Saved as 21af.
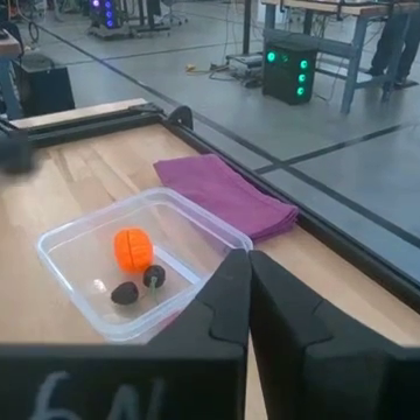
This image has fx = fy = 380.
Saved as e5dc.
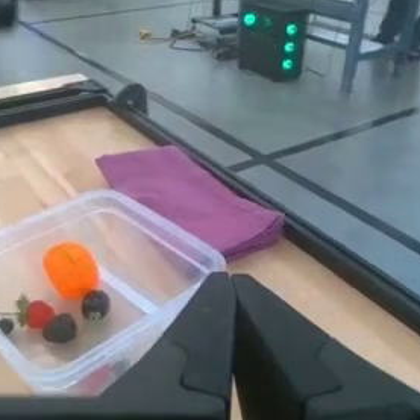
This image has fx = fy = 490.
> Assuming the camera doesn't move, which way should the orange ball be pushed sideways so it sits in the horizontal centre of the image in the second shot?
right
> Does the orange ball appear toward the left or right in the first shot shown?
left
